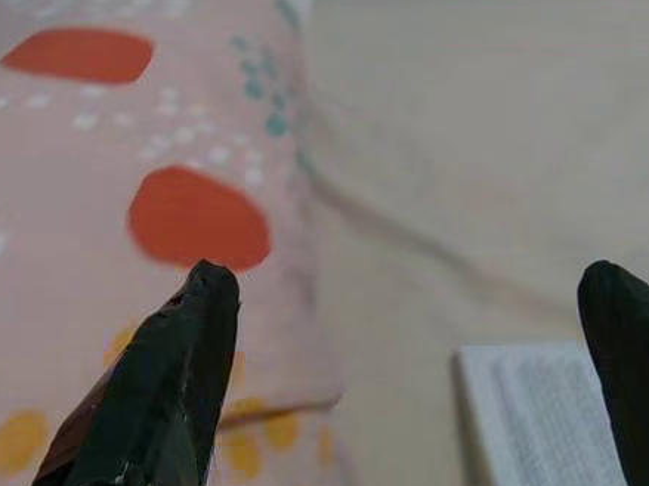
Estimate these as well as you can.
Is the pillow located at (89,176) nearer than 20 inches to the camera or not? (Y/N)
Y.
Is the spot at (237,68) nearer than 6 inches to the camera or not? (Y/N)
N.
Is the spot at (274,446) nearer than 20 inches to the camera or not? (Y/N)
Y.
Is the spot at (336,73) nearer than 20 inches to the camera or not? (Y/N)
N.
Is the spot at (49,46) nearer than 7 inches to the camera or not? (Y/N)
N.
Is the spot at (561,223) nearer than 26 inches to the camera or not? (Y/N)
Y.
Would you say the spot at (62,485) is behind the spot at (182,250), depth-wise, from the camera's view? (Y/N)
N.
